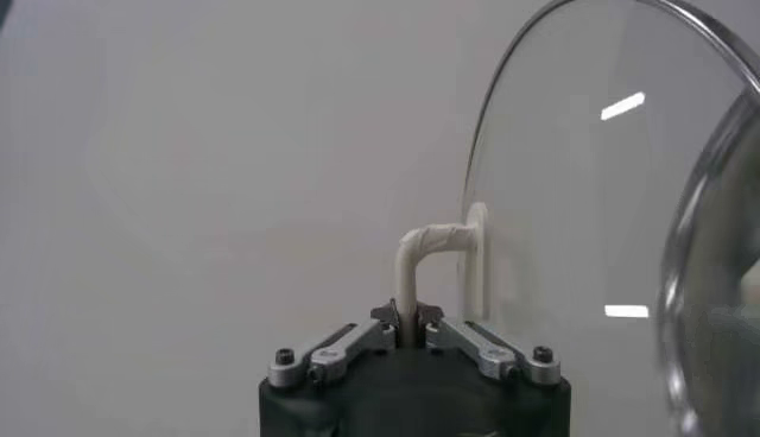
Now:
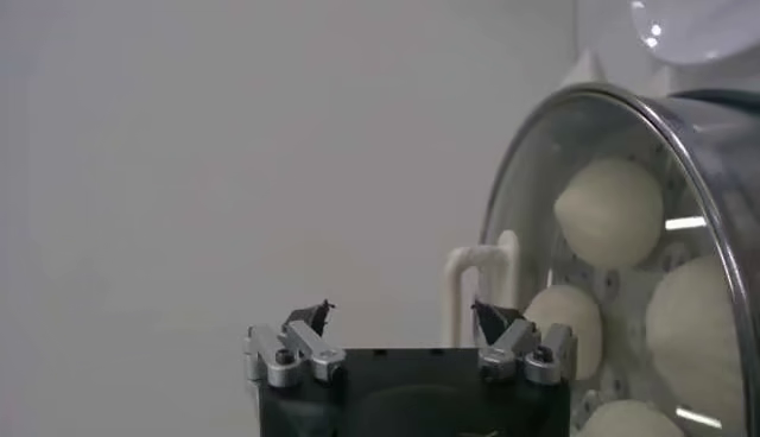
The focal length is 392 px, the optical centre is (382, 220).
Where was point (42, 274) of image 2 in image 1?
[206, 194]
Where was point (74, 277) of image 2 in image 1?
[231, 200]
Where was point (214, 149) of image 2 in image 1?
[369, 100]
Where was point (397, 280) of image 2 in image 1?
[536, 257]
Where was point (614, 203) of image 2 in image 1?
out of view
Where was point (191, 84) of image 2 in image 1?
[357, 39]
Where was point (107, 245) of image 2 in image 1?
[262, 176]
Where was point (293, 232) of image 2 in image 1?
[435, 189]
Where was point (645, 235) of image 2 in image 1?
out of view
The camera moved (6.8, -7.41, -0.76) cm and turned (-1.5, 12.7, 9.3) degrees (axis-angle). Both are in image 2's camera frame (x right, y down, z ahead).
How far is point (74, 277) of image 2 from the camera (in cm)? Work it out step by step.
Match in image 1: (231, 200)
Lens distortion: small
Without the rotation = (231, 200) rotated by (1.5, -12.7, -9.3) degrees = (118, 222)
Shift in y = 222 − 277 = -55 px
Pixels from centre = 222 − 220 = 2 px
Depth = (focal length × move down − pixels from centre × move ahead) / shift = (392 × (-7.41) − 2 × (-0.76)) / (-55) = (-2904.72 − (-1.52)) / (-55) = -2903.2 / (-55) = 52.8 cm
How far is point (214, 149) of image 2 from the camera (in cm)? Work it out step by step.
Match in image 1: (369, 100)
Lens distortion: small
Without the rotation = (369, 100) rotated by (1.5, -12.7, -9.3) degrees = (258, 95)
Shift in y = 95 − 149 = -54 px
Pixels from centre = 95 − 220 = -125 px
Depth = (focal length × move down − pixels from centre × move ahead) / shift = (392 × (-7.41) − (-125) × (-0.76)) / (-54) = (-2904.72 − 95) / (-54) = -2999.72 / (-54) = 55.6 cm
